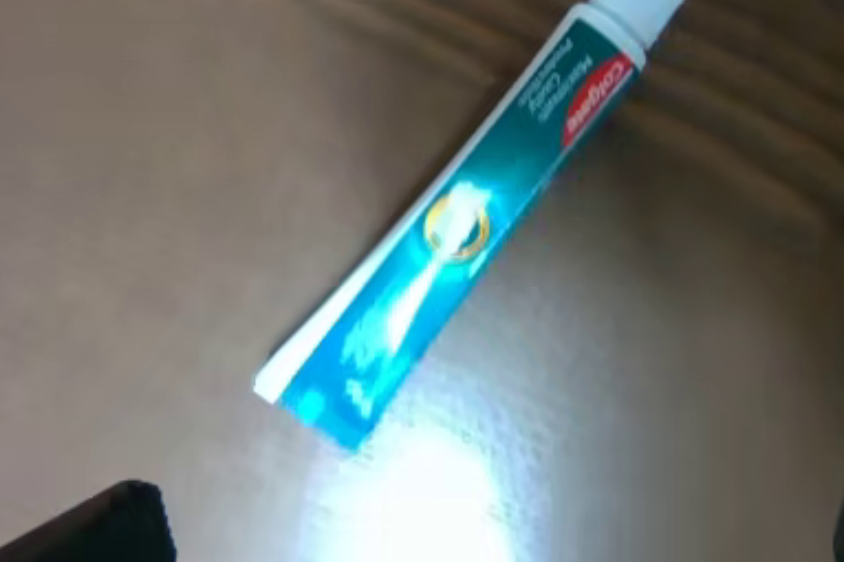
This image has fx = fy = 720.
[request] Say whether the arm needs to shift left or right to align with the teal toothpaste tube at column 331, row 377. Tell me briefly.
[reply] Left, that's it.
[request] How far ahead of the fingertips, in the direction they point, is the teal toothpaste tube at column 331, row 377? Tell me briefly.
[reply] About 8.1 cm.
